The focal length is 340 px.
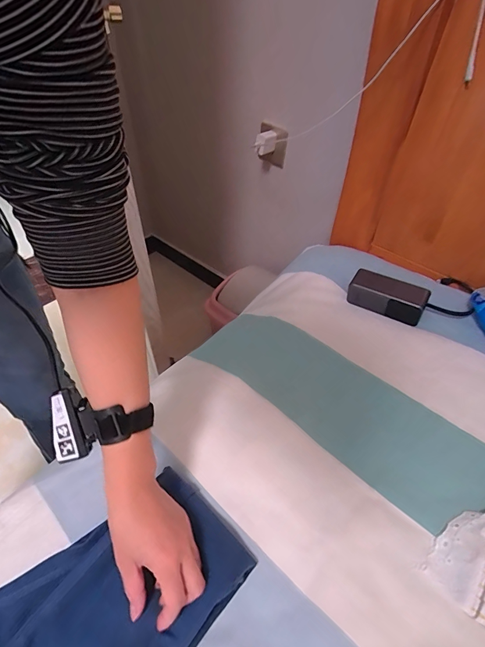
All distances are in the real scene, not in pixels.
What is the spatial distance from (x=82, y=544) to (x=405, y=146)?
92.0 cm

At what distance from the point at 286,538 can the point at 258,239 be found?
1043mm

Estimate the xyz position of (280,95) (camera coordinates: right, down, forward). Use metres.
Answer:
(0.113, -0.687, 1.024)

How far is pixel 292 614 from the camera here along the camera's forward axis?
352mm

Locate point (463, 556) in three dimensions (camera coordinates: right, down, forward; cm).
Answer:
(24.4, 25.7, 37.4)

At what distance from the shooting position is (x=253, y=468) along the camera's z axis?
1.489 feet

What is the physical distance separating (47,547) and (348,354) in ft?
1.590

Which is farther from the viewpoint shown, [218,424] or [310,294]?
[310,294]

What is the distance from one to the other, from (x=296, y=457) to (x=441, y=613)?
20.9 cm

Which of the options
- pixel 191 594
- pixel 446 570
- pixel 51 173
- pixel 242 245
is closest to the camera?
pixel 51 173

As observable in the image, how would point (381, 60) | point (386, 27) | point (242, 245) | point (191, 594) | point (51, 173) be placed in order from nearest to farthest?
point (51, 173) < point (191, 594) < point (386, 27) < point (381, 60) < point (242, 245)

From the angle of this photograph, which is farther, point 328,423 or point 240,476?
point 328,423

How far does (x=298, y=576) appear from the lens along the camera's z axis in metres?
0.374

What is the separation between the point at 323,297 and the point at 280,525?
39.4 centimetres

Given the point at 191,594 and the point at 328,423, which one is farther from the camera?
the point at 328,423

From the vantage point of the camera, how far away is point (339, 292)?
2.203 ft

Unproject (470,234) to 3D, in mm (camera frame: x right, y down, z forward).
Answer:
(526, -206, 785)

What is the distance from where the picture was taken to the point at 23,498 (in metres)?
0.450

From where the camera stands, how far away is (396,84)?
61.0 cm

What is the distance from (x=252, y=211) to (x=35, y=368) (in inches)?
36.55

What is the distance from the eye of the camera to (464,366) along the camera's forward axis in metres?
0.521

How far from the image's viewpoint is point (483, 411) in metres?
0.478

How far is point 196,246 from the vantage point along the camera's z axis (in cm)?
148.3
